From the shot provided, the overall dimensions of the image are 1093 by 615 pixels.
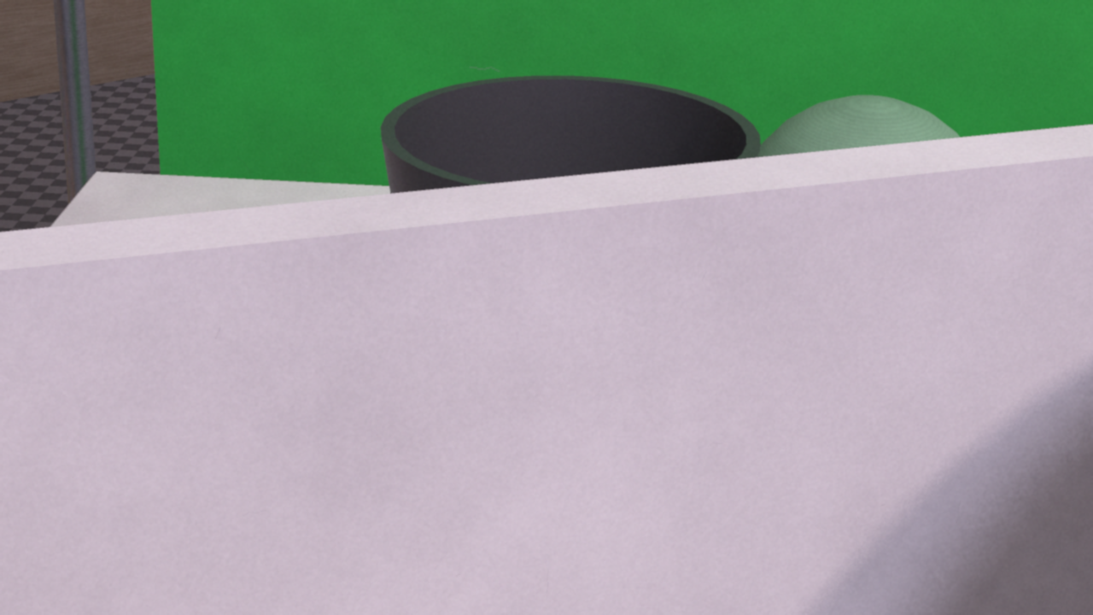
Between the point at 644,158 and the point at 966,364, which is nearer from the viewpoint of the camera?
the point at 966,364

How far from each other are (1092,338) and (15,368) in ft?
0.55

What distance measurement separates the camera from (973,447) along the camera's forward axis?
0.32 m

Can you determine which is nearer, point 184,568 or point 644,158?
point 184,568

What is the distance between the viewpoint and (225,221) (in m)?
0.27

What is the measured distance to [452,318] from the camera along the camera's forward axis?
274 mm

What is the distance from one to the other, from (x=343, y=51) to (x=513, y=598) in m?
0.47

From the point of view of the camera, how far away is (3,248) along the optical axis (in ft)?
0.84

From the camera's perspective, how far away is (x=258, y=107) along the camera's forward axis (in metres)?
0.75

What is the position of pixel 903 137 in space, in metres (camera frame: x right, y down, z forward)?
(0.088, -0.042, 0.489)

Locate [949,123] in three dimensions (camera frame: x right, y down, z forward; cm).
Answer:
(14.8, -6.8, 73.4)

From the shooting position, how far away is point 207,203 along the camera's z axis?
24.09 inches

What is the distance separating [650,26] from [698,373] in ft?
1.48

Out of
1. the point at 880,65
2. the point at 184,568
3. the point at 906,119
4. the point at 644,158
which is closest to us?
the point at 184,568

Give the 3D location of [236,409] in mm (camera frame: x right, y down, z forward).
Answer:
(-42, 14, 268)

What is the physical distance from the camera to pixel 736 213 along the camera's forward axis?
284mm

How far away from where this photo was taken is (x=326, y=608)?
0.937ft

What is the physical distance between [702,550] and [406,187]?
5.25 inches

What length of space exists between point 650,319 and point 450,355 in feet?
0.10

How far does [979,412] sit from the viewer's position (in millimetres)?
314

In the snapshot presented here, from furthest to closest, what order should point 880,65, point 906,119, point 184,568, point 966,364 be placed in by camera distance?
point 880,65
point 906,119
point 966,364
point 184,568

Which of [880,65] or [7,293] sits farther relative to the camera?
[880,65]
